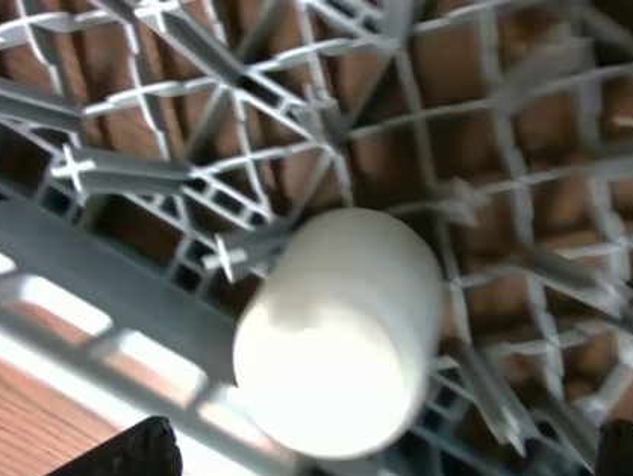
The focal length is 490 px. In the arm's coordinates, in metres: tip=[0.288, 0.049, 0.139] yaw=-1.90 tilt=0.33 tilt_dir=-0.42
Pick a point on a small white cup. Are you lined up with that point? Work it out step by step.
Small white cup: at (339, 334)
Where the gripper would land: (371, 371)
Gap right in the image ≈ -0.009 m
Gap up in the image ≈ 0.011 m
Image right, in the arm's axes = (cos(yaw), sin(yaw)) = (cos(-1.90), sin(-1.90)) = (-0.323, -0.946)
Image up, in the arm's axes = (-sin(yaw), cos(yaw)) = (0.946, -0.323)
Move = gap right × image right + gap up × image up = -0.009 × (-0.323, -0.946) + 0.011 × (0.946, -0.323) = (0.013, 0.005) m
Target = tip + move = (0.288, 0.049) + (0.013, 0.005) = (0.301, 0.054) m
Length of the move = √(0.013² + 0.005²) = 0.014 m
Lined up (within 0.02 m)? 0.014 < 0.02, so yes
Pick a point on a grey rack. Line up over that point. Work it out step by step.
Grey rack: at (604, 167)
Where the gripper would land: (371, 371)
Gap right in the image ≈ 0.106 m
Gap up in the image ≈ 0.066 m
Image right, in the arm's axes = (cos(yaw), sin(yaw)) = (cos(-1.90), sin(-1.90)) = (-0.323, -0.946)
Image up, in the arm's axes = (-sin(yaw), cos(yaw)) = (0.946, -0.323)
Move = gap right × image right + gap up × image up = 0.106 × (-0.323, -0.946) + 0.066 × (0.946, -0.323) = (0.028, -0.122) m
Target = tip + move = (0.288, 0.049) + (0.028, -0.122) = (0.316, -0.073) m
Length of the move = √(0.028² + (-0.122)²) = 0.125 m
Lined up before the move (within 0.02 m)? 0.125 ≥ 0.02, so no
